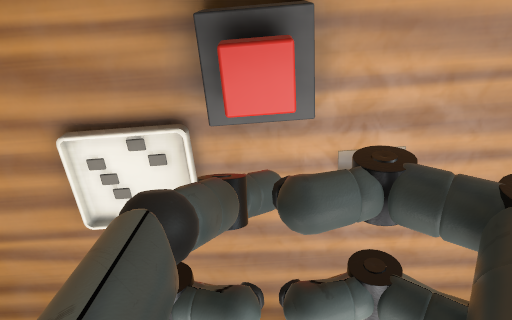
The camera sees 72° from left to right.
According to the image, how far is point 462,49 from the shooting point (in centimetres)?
35.2

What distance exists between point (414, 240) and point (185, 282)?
0.419 meters

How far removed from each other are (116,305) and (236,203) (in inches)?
2.15

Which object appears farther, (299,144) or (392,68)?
(299,144)

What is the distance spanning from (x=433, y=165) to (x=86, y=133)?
15.22 inches

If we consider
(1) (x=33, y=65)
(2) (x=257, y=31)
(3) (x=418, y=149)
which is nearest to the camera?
(2) (x=257, y=31)

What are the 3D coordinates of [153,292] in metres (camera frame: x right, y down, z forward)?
(-0.018, 0.023, 0.061)

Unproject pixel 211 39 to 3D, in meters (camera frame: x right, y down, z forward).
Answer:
(-0.038, -0.102, 0.300)

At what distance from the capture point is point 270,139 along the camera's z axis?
39.4 centimetres

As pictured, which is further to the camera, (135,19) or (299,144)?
(299,144)

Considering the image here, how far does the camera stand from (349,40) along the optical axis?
348 mm

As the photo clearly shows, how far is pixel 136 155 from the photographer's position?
0.397 meters

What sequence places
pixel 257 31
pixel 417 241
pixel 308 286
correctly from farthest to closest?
1. pixel 417 241
2. pixel 257 31
3. pixel 308 286

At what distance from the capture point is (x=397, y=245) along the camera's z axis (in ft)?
1.505

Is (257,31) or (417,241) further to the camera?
(417,241)

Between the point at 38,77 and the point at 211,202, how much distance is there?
1.168 ft

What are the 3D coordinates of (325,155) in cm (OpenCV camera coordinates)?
(7.9, -0.5, 40.2)

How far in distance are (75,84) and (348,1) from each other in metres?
0.284

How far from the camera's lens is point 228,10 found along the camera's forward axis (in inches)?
11.44

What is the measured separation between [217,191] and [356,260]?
49 millimetres

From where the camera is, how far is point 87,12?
1.105 ft

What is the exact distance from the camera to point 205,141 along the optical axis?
39.5 centimetres

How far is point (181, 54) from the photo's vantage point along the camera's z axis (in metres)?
0.354
